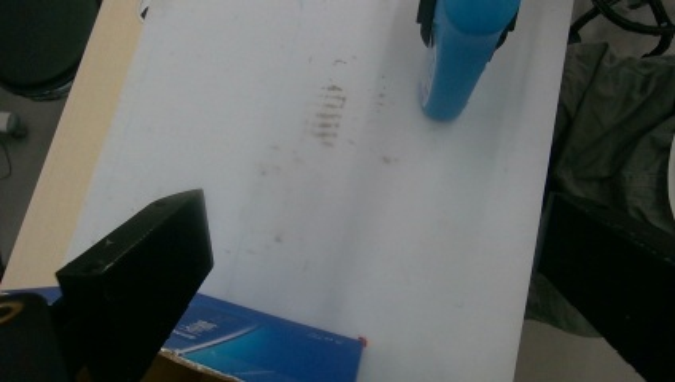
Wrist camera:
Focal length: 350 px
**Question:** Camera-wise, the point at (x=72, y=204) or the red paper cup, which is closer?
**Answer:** Not in the image.

**Question:** Depth ordering question: the point at (x=277, y=156) in front of the point at (x=449, y=91) relative to the camera? Answer yes or no.
**Answer:** No.

**Question:** I'd like the distance from the camera to the point at (x=117, y=124). [cm] A rough figure will do.
**Answer:** 42

**Question:** Where in the image do you see the bottle, and how far from the camera (in cm)?
**Answer:** (x=462, y=54), 25 cm

